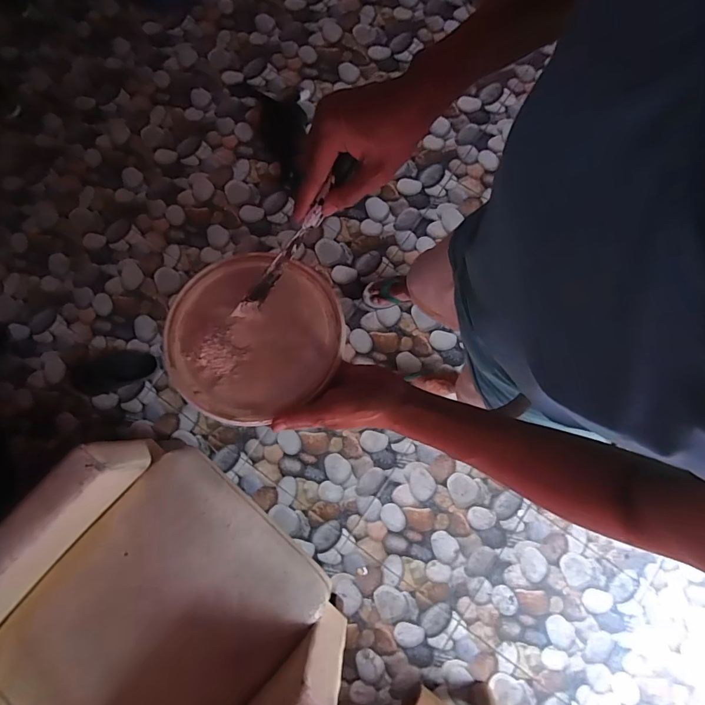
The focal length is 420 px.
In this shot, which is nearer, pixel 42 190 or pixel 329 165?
pixel 329 165

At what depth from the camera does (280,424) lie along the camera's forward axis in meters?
0.391

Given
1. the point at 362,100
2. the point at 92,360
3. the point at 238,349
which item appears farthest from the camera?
the point at 92,360

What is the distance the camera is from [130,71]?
5.422ft

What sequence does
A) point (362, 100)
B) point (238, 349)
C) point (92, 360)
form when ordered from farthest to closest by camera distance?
point (92, 360), point (238, 349), point (362, 100)

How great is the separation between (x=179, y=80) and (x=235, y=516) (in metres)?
1.588

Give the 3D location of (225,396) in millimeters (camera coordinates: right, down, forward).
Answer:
(-124, 43, 406)

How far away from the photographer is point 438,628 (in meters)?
1.240

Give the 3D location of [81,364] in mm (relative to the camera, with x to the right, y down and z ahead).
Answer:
(-906, 40, 1389)

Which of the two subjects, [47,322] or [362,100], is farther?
[47,322]

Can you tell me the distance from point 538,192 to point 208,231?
143.3 centimetres

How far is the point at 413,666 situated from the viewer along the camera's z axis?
3.992 feet

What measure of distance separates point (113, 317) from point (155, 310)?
0.146 metres

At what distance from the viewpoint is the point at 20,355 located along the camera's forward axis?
4.586 feet

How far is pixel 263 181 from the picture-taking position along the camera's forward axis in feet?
4.980

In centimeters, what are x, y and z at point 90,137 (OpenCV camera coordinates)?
(-100.2, -82.4, 159.1)

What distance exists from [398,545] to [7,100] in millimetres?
2084

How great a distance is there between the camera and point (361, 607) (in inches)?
49.02

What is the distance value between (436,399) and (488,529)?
1.078 metres

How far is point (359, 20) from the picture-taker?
1655mm

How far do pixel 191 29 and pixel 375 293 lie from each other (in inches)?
52.04

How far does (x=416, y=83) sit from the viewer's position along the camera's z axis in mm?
325
